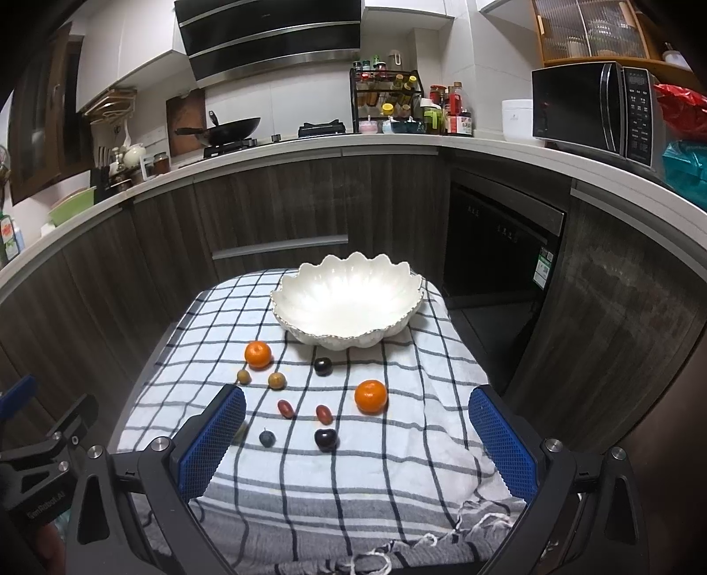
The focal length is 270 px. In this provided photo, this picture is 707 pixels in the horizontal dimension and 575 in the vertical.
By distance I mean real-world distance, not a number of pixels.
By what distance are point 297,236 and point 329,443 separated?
2.883ft

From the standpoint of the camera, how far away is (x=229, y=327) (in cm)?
52.6

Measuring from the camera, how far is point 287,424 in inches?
13.35

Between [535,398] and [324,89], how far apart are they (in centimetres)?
161.5

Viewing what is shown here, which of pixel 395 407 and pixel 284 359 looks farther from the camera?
pixel 284 359

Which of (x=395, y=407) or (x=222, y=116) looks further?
(x=222, y=116)

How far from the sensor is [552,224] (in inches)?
16.50

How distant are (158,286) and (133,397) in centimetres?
54.9

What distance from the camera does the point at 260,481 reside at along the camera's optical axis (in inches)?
10.38

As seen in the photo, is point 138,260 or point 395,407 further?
point 138,260

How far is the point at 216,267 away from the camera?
1064 millimetres

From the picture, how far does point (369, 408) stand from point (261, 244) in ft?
2.914

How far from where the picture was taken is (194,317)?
1.815ft

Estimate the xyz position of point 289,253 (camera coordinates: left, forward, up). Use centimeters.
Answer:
(27.6, 106.6, 20.7)

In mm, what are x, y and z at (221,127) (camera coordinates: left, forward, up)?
(584, 873, 758)

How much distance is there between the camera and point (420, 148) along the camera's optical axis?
0.866 m

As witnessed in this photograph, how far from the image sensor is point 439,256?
1125 mm
